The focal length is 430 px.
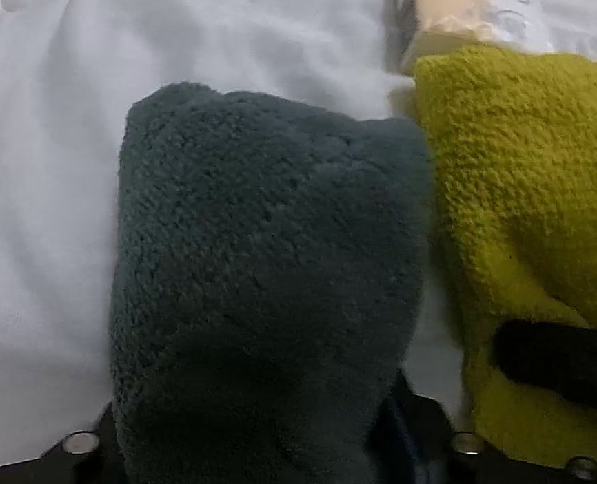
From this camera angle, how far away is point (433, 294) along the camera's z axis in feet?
0.355

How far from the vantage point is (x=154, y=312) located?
0.076 meters

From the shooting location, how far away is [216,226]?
77 millimetres

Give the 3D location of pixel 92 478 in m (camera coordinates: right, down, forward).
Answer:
(-0.043, 0.050, 0.072)

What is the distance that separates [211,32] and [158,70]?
2.1 centimetres

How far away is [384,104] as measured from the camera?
4.60 inches

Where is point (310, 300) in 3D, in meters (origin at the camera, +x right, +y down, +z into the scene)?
(0.002, 0.010, 0.076)

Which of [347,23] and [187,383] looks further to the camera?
[347,23]

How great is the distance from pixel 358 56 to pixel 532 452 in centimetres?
12.4

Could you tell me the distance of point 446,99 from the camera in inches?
3.84

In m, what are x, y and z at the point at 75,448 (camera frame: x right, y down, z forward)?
(-0.047, 0.044, 0.074)

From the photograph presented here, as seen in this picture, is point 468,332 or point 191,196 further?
point 468,332

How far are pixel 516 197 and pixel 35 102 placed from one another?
0.136 meters

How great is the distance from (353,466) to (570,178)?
0.261 feet

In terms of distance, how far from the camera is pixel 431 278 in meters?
0.109

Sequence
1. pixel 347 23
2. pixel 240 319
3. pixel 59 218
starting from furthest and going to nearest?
pixel 347 23 > pixel 59 218 > pixel 240 319

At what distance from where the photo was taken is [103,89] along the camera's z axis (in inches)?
4.39

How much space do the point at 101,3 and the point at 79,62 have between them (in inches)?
1.15

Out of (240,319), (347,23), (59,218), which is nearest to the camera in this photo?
(240,319)

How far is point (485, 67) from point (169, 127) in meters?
0.074

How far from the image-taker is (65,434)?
0.084 m

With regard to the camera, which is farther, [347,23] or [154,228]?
[347,23]

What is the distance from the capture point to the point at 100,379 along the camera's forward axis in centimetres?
8.9
